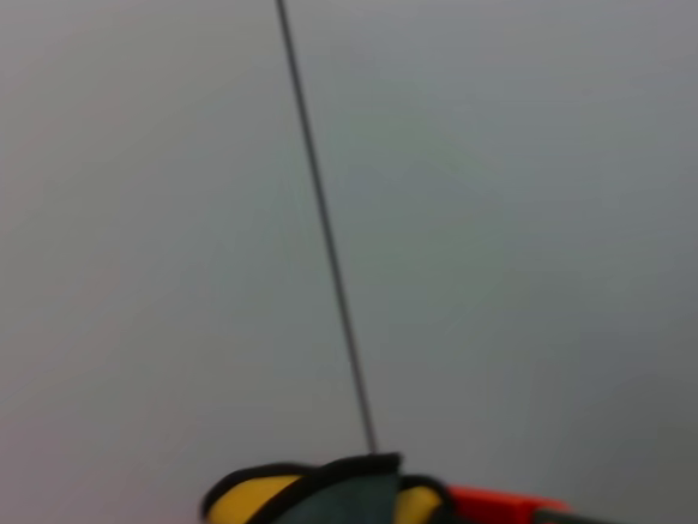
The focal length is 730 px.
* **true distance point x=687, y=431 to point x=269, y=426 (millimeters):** 300
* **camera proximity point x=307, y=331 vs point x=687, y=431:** point x=307, y=331
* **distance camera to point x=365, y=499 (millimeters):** 372
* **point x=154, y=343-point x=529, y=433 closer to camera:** point x=154, y=343
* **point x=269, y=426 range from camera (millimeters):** 412
